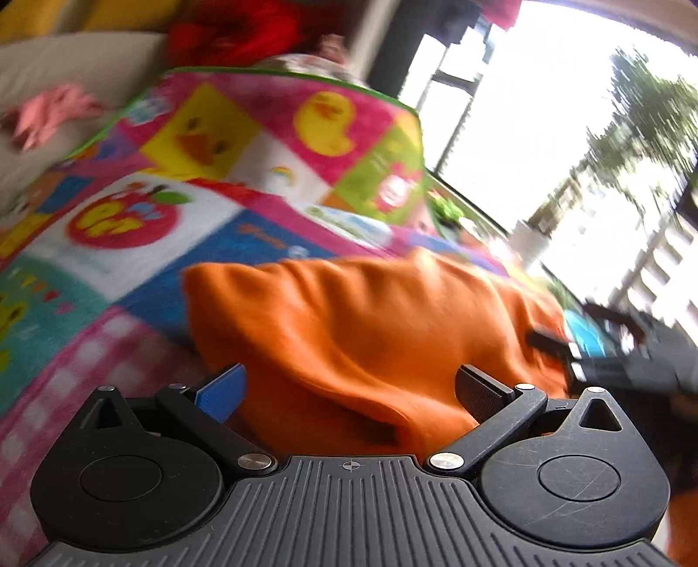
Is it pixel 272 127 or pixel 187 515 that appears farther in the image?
pixel 272 127

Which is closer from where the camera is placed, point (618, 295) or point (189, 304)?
point (189, 304)

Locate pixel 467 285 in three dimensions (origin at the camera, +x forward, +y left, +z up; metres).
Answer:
(0.243, -0.092, 0.002)

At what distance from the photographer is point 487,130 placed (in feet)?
7.829

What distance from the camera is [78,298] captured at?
172mm

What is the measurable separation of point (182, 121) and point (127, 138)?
0.403ft

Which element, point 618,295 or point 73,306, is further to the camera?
point 618,295

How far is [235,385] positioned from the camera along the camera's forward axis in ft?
0.387

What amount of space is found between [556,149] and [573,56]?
800 millimetres

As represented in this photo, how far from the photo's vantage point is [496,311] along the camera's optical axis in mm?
236

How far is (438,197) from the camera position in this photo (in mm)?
2474

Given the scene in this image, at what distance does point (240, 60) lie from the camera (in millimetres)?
718

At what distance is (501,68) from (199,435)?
3.109 metres

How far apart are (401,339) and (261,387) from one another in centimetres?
8.7

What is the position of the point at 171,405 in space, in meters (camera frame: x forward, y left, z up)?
(0.078, 0.050, -0.033)

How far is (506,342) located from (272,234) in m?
0.244

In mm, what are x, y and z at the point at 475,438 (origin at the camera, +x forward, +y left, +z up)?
(68, -30, -36)

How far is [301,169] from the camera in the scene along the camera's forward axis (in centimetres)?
57.8

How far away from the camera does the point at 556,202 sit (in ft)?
5.167

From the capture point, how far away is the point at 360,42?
0.785m

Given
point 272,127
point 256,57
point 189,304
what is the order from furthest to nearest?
1. point 256,57
2. point 272,127
3. point 189,304

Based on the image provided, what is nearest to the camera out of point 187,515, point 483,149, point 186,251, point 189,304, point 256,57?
point 187,515

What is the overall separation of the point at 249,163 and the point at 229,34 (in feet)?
1.909
